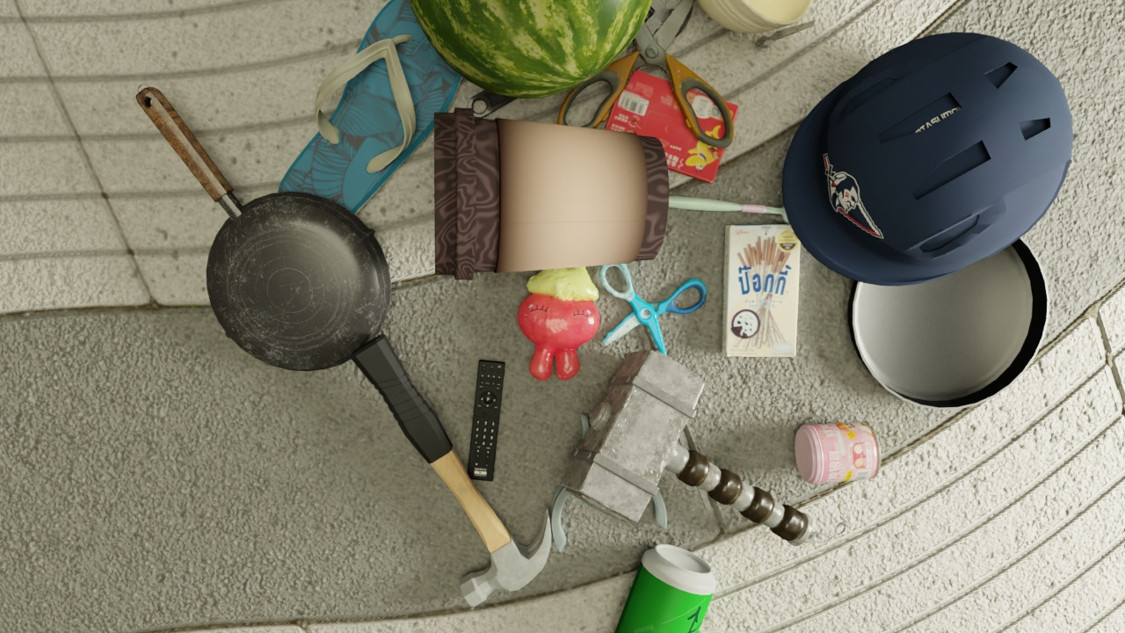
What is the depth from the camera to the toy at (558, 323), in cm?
89.8
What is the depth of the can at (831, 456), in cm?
91.7
